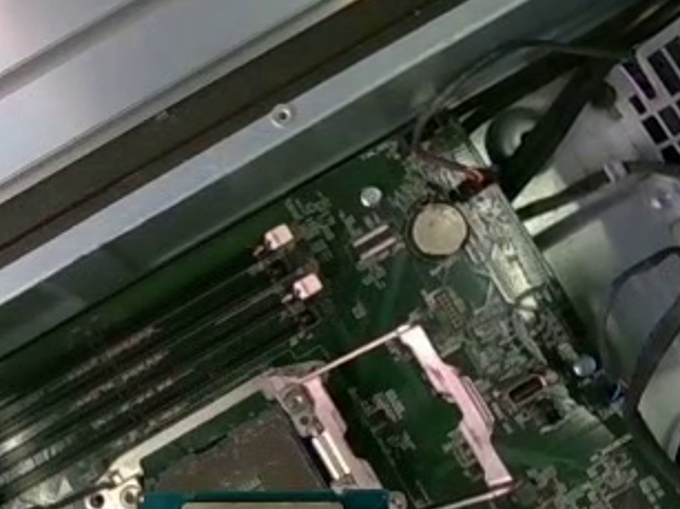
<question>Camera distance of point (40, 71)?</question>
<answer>I'd estimate 33.3 centimeters.</answer>
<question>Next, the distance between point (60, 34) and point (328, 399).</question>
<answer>My estimate is 17.6 centimeters.</answer>
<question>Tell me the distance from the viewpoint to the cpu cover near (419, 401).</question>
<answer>The camera is 33.3 centimeters from the cpu cover near (419, 401).</answer>
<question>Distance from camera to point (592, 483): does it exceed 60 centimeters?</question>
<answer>nope</answer>
